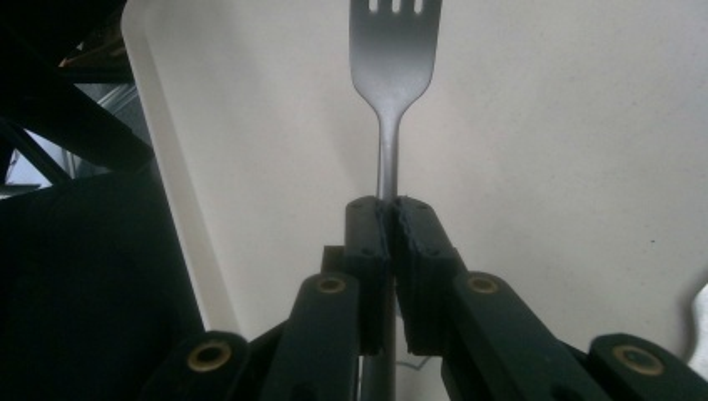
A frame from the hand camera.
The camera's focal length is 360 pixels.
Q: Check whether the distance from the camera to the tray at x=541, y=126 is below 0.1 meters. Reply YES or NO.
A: NO.
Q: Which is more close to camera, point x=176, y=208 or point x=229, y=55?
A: Point x=176, y=208.
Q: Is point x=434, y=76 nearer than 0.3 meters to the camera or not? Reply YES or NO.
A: YES.
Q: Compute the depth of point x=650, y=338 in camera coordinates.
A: Approx. 0.117 meters.
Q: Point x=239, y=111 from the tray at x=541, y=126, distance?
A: Approx. 0.150 meters.
